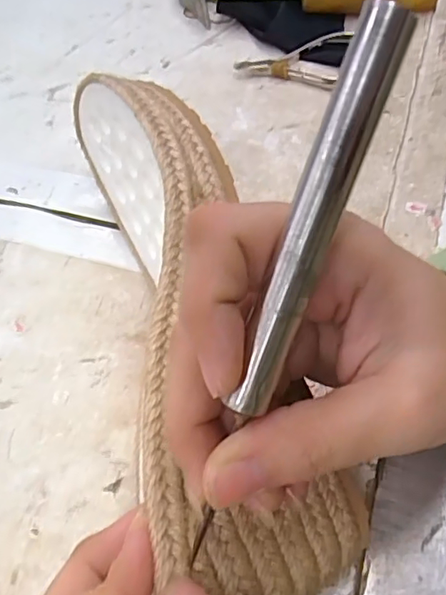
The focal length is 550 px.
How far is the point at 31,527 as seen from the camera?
222 mm

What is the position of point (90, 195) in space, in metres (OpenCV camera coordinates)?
(-0.072, -0.060, 0.324)

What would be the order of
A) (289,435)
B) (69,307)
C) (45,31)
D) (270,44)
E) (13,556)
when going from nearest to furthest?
(289,435)
(13,556)
(69,307)
(270,44)
(45,31)

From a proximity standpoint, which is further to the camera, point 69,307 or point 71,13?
point 71,13

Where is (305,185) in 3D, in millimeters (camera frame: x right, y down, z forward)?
(21, -27, 129)

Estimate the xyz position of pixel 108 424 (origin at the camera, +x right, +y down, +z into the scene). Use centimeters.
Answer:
(-4.6, 5.2, 24.1)

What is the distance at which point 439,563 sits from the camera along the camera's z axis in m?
0.21

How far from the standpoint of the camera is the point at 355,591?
0.19 meters

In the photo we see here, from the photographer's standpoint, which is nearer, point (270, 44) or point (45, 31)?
point (270, 44)

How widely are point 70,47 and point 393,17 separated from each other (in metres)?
0.36

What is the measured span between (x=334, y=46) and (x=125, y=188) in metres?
0.20

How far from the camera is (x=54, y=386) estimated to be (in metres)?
0.26

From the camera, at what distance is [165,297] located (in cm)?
19.1

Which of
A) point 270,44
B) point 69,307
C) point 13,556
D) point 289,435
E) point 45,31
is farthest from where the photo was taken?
point 45,31

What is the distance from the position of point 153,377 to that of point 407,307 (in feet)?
0.27

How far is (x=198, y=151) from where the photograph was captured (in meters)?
0.21

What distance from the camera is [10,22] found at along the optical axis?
0.44 metres

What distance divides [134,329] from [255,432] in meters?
0.14

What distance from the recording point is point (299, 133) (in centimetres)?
33.7

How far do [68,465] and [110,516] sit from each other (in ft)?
0.09

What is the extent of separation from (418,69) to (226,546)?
1.095ft

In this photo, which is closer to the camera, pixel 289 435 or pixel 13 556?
pixel 289 435

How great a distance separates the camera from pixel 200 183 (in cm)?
20.9
